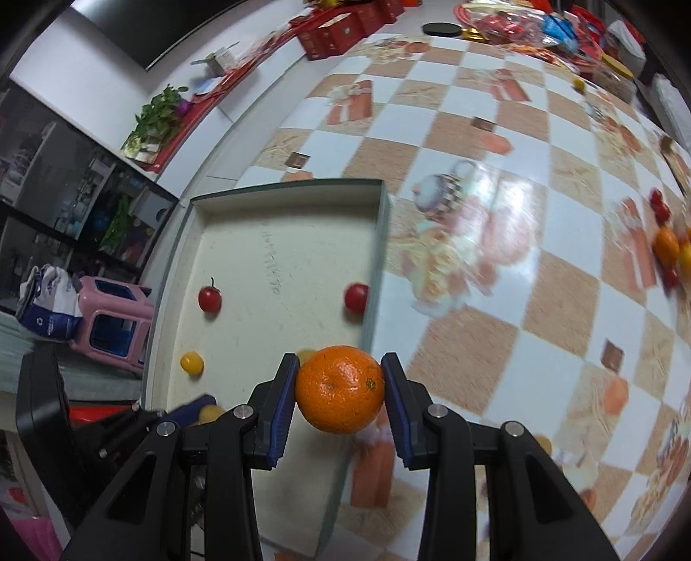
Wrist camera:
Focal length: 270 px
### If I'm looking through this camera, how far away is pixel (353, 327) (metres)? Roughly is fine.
0.19

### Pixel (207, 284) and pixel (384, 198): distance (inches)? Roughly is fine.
7

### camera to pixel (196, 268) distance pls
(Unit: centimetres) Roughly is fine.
26

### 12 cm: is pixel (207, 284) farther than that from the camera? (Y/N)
Y

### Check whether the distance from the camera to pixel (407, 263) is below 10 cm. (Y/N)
N

